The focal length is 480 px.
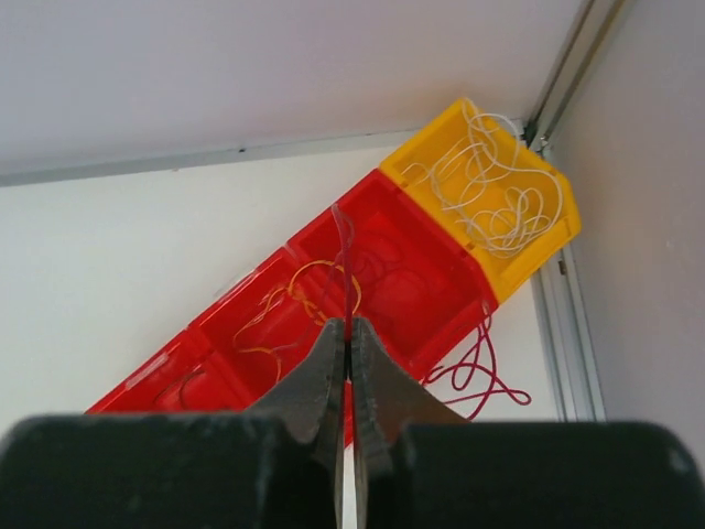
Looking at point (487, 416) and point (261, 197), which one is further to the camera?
point (261, 197)

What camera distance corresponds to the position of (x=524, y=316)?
506 mm

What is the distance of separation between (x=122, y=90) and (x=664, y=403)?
1.936 feet

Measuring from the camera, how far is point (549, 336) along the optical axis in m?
0.503

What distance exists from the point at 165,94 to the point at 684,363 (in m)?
0.540

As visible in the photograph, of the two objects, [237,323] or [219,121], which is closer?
[237,323]

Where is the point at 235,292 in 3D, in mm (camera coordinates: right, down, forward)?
(-112, 27, 454)

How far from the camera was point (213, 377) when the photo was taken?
0.431 m

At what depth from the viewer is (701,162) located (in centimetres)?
33.1

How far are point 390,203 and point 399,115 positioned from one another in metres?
0.131

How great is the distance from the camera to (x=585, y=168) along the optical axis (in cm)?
50.9

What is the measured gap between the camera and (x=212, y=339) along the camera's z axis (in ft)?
1.467

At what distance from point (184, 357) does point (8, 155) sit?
380mm

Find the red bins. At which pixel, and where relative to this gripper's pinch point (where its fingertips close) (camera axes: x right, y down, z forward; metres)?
(403, 289), offset (0.056, 0.008, 0.366)

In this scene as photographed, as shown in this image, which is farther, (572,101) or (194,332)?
(572,101)

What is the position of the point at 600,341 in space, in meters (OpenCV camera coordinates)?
(0.263, 0.081, 0.499)

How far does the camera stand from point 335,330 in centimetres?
12.8

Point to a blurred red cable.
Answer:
[494, 377]

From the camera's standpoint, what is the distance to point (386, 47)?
46.0 cm
